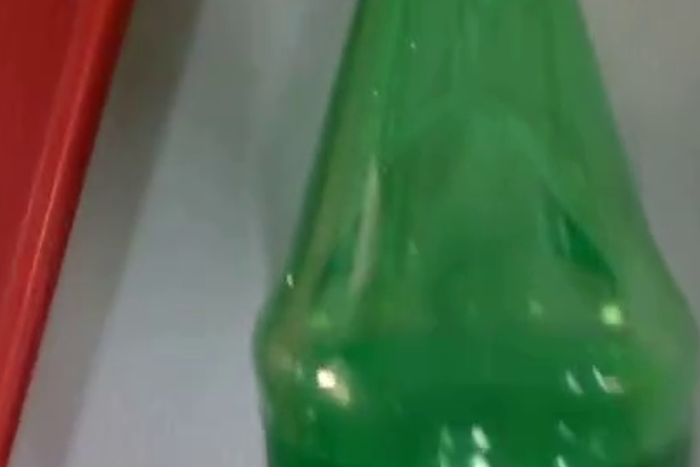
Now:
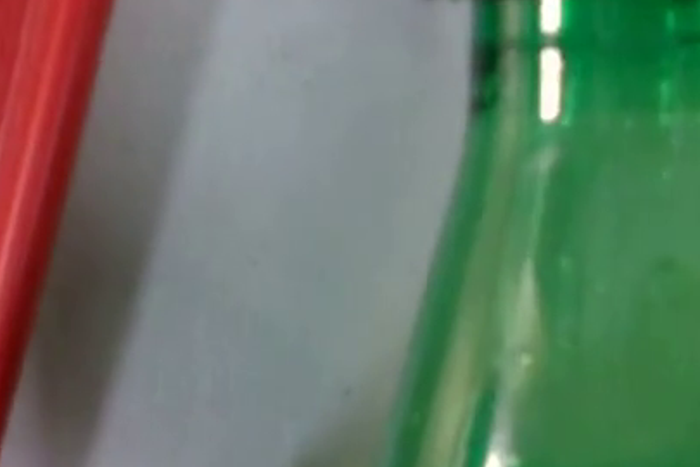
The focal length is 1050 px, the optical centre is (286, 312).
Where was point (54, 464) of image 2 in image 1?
[131, 237]
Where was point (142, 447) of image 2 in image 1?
[189, 225]
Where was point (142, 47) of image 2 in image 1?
out of view
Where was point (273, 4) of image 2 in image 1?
out of view
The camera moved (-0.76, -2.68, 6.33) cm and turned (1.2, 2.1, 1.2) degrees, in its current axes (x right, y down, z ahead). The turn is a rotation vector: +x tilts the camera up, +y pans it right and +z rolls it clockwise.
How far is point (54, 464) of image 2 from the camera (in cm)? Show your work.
In image 1: (131, 237)
Lens distortion: small
Without the rotation = (131, 237) rotated by (-1.2, -2.1, -1.2) degrees = (90, 262)
Disparity in y = 262 - 464 = -202 px
Pixels from centre = 262 - 312 = -50 px
Depth = (focal length * move down - pixels from centre * move ahead) / disparity = (1050 * (-2.68) - (-50) * 6.33) / (-202) = (-2814 - (-316.5)) / (-202) = -2497.5 / (-202) = 12.4 cm
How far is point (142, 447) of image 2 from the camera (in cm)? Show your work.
In image 1: (189, 225)
Lens distortion: small
Without the rotation = (189, 225) rotated by (-1.2, -2.1, -1.2) degrees = (149, 249)
Disparity in y = 249 - 447 = -198 px
Pixels from centre = 249 - 312 = -63 px
Depth = (focal length * move down - pixels from centre * move ahead) / disparity = (1050 * (-2.68) - (-63) * 6.33) / (-198) = (-2814 - (-398.79)) / (-198) = -2415.21 / (-198) = 12.2 cm
